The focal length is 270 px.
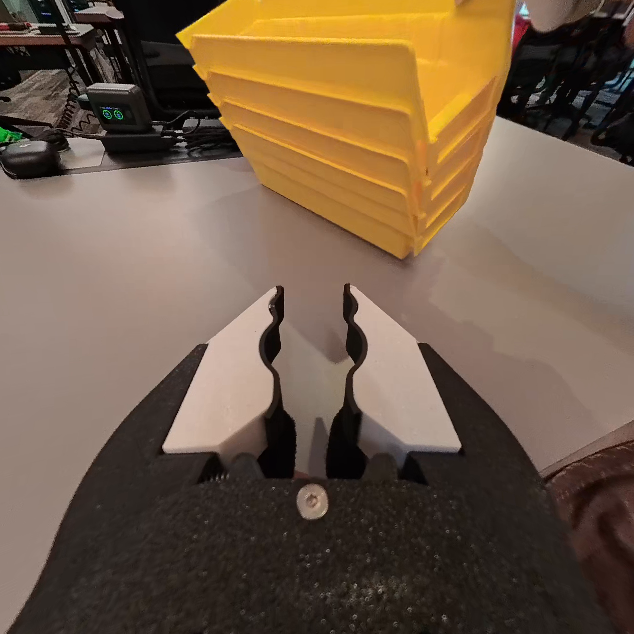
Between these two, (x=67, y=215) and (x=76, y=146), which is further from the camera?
(x=76, y=146)

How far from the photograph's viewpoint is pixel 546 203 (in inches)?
16.26

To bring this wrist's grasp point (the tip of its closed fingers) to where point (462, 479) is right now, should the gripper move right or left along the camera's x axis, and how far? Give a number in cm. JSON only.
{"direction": "right", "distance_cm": 3.1}

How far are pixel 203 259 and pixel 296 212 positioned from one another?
14.7cm

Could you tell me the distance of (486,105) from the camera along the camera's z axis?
21.5 cm

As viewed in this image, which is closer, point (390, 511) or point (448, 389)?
point (390, 511)

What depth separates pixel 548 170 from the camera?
495mm

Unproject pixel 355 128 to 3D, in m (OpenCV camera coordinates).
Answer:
(0.029, -0.145, 0.204)

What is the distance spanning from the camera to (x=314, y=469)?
17.2 centimetres

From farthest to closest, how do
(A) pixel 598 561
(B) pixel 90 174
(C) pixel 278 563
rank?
(B) pixel 90 174, (A) pixel 598 561, (C) pixel 278 563

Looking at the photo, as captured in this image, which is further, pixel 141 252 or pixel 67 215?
pixel 67 215

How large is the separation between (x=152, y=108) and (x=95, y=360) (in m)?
1.802

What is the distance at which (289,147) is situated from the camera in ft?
0.916

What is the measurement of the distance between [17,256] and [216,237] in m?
0.213

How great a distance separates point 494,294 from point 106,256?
1.403 ft

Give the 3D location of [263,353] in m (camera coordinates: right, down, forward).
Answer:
(-0.018, 0.012, 0.090)

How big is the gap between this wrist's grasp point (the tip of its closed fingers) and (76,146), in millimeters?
644

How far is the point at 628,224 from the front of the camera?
37.9 cm

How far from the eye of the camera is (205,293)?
0.268m

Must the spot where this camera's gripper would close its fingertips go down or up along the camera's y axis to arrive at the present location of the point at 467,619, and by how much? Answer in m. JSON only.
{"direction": "down", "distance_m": 0.057}

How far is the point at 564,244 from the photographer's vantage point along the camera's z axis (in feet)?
1.129

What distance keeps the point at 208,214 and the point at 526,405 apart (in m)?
0.405

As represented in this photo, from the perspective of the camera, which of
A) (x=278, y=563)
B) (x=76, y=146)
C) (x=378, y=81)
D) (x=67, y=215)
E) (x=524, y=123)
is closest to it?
(x=278, y=563)

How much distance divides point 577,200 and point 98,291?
66.8 cm

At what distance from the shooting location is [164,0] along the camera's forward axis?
116.9cm

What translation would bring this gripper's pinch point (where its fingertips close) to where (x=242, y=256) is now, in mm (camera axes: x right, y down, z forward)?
(-86, -56, 155)

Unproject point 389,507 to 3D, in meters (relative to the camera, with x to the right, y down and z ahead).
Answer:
(0.013, 0.035, 0.049)
